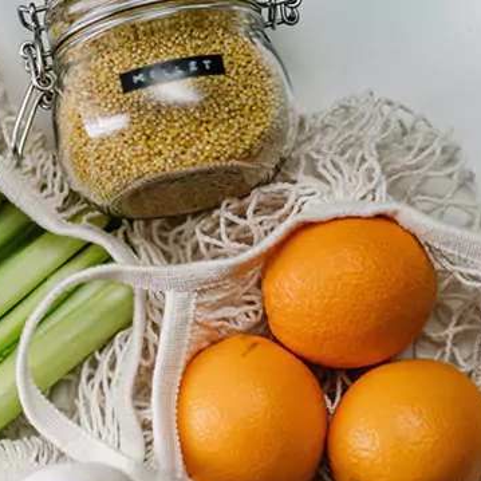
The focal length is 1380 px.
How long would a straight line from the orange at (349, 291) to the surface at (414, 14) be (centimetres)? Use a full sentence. The straight-line distance between the orange at (349, 291) and the surface at (414, 14) is 16.8 centimetres.
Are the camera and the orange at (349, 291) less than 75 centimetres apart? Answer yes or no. Yes.
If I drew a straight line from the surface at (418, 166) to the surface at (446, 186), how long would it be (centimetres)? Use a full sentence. The surface at (418, 166) and the surface at (446, 186) sit about 1.8 centimetres from each other.
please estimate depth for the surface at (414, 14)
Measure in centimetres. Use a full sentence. From the lens, the surface at (414, 14) is about 67.5 centimetres away.
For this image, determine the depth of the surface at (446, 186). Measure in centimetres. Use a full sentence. Seen from the camera, the surface at (446, 186) lies at a depth of 66.3 centimetres.
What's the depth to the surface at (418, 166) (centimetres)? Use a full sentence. The image puts the surface at (418, 166) at a depth of 65.7 centimetres.
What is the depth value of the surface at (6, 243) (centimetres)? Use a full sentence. The camera is separated from the surface at (6, 243) by 68.3 centimetres.
